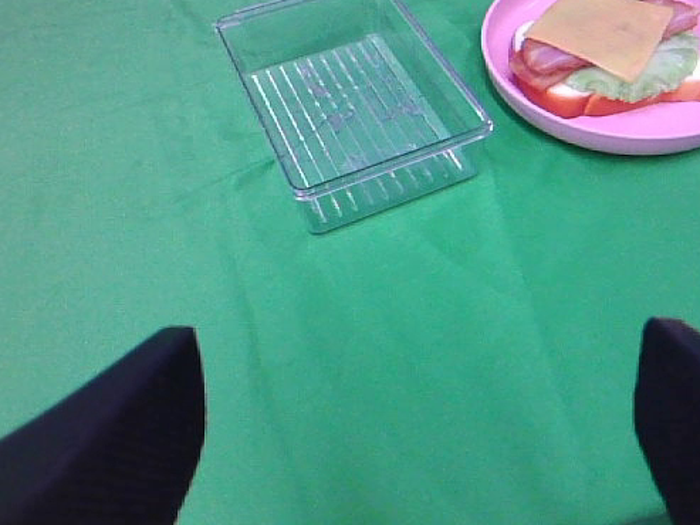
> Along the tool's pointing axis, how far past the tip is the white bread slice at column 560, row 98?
About 0.379 m.
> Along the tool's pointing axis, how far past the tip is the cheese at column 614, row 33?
About 0.407 m.
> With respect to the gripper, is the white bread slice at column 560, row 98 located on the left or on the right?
Right.
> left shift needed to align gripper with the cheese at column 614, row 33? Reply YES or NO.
NO.
